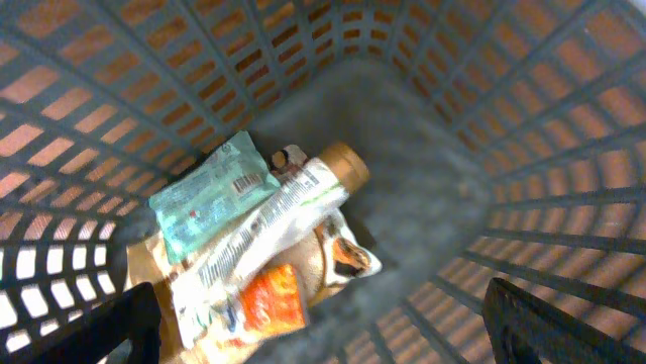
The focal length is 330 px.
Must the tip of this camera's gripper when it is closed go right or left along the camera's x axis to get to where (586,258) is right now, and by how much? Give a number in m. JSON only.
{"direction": "right", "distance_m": 0.149}

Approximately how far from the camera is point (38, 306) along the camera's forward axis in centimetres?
24.6

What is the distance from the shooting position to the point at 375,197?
33.3cm

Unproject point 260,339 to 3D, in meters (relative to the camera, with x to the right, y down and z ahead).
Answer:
(-0.055, 0.137, 0.287)

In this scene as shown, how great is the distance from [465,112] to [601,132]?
0.366 feet

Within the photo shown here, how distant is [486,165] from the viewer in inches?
12.18

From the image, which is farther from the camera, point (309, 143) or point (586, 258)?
point (309, 143)

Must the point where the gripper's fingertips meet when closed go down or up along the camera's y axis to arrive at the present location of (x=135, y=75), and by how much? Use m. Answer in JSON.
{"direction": "up", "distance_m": 0.100}

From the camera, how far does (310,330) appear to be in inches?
12.50

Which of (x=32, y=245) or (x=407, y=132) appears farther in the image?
(x=407, y=132)

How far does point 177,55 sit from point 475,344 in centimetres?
25.7

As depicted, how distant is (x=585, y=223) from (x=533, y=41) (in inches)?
4.56

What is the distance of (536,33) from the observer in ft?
0.629

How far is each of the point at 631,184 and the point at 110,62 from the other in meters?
0.298

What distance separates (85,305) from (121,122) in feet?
0.561

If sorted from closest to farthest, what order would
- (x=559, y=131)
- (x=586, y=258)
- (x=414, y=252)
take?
(x=586, y=258) < (x=559, y=131) < (x=414, y=252)

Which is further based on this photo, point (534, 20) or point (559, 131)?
point (559, 131)

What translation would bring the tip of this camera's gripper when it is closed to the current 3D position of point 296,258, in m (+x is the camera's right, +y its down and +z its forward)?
(-0.025, 0.037, 0.213)

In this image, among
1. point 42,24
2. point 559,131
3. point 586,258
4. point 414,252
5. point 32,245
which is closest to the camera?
point 42,24

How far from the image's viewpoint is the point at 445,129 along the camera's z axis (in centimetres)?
33.0

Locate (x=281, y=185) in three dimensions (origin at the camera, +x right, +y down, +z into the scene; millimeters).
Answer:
(-41, 2, 315)

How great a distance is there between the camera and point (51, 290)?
0.260 metres

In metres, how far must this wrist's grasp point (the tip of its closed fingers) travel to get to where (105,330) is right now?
0.053

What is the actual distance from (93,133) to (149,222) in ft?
0.464

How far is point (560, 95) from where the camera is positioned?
0.201 meters

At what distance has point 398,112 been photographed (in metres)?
0.345

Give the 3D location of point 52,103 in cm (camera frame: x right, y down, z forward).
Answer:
(-15.2, -4.4, 18.1)
